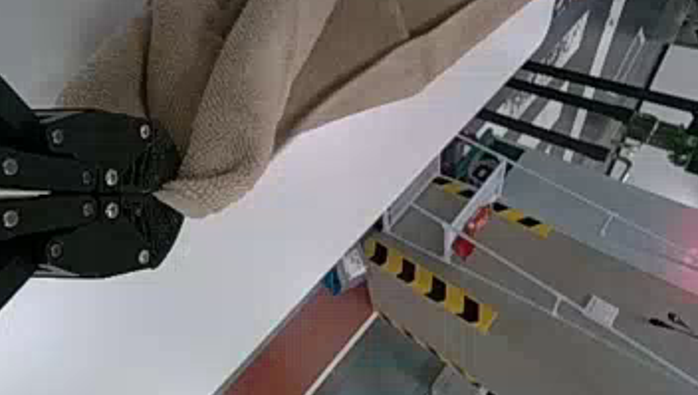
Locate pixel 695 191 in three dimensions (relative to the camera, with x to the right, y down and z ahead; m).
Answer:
(6.173, -0.109, 7.883)

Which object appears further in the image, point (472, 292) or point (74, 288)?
point (472, 292)

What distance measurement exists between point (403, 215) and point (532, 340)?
0.925 metres

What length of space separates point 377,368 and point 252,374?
73.51 inches

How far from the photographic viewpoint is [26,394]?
1.018ft

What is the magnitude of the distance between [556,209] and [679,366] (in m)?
0.882

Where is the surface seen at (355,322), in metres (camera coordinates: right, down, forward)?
(0.044, 0.852, 2.954)

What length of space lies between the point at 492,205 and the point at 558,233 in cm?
37.3

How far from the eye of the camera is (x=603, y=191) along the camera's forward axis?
253.4 centimetres

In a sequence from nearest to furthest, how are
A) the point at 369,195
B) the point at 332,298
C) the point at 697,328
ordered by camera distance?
the point at 369,195 → the point at 697,328 → the point at 332,298

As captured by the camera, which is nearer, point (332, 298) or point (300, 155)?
point (300, 155)

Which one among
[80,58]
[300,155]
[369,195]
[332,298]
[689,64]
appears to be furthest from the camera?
[689,64]

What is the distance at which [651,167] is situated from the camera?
27.676ft

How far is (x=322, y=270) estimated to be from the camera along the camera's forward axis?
1.895ft

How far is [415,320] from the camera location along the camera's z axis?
8.680ft

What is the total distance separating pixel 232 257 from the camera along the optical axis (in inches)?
16.81

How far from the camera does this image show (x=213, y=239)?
1.293 ft

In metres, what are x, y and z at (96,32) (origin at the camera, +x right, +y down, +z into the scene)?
(-0.149, -0.097, 0.245)

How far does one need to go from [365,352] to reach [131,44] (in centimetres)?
339.8

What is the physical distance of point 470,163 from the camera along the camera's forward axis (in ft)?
9.057

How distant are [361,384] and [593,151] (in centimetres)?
259.2

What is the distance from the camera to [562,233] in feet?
7.792

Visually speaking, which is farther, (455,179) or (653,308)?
(455,179)
